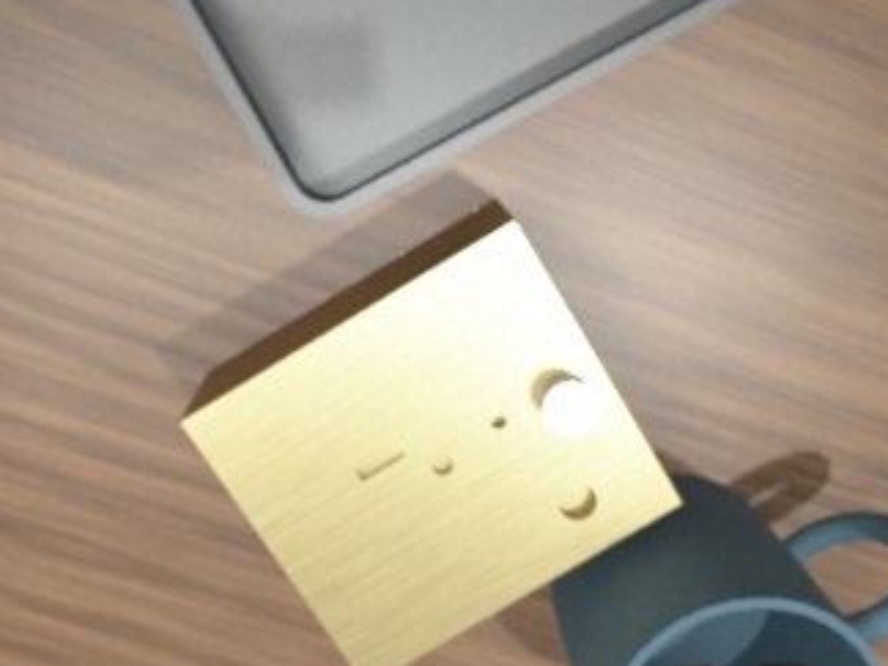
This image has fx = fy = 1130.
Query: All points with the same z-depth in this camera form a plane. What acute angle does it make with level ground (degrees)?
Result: 14 degrees
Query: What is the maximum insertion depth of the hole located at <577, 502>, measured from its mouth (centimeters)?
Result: 0.7 centimeters
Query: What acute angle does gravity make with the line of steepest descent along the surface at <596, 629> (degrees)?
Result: 0 degrees
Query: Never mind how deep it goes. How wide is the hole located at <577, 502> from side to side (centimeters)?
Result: 1.2 centimeters
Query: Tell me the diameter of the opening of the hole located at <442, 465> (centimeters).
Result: 0.6 centimeters
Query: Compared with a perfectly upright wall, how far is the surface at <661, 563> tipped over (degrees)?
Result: 0 degrees
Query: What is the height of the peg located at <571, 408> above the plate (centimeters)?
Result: 1.2 centimeters
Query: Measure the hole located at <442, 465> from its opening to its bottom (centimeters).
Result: 0.4 centimeters
